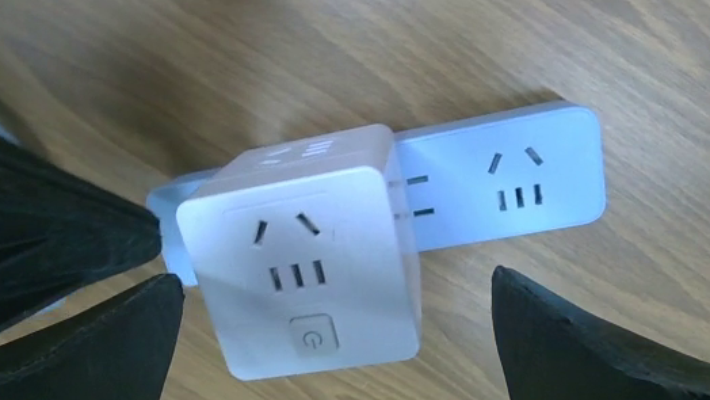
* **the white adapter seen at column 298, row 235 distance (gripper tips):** 2 cm.
